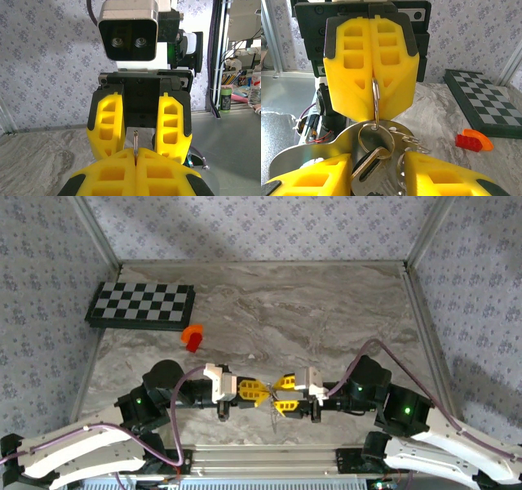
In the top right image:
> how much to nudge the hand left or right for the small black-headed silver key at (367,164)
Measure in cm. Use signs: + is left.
0.5
